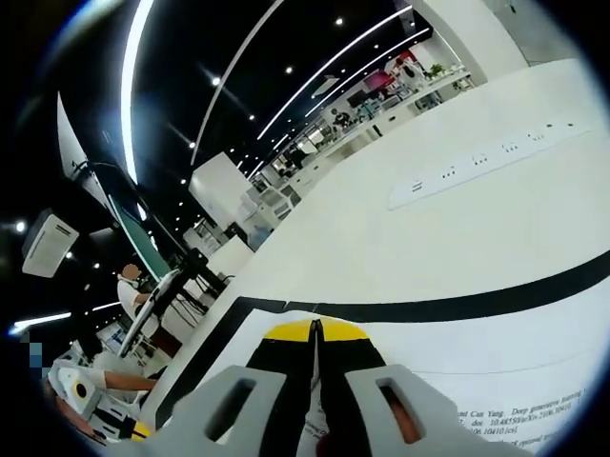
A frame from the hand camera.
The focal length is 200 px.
The point at 356,331 is how far from the camera in m? Leave out the unit.
Answer:
0.088
The point at 243,281 and the point at 342,340: which of them is farther from the lens?
Answer:
point at 243,281
Ranking the point at 392,300 and the point at 431,174 by distance from the camera, which comes out farther?
Answer:
point at 431,174
What's the as-the-crow-flies distance from the point at 368,263 to the point at 342,340 in m? Leave out the unit.
Answer:
0.100
How far is the point at 368,263 from where the picture was taken in m? Leave out the unit.
Answer:
0.171
I'd like the distance from the camera to the point at 194,243. [m] Leave out the unit.
Answer:
4.835
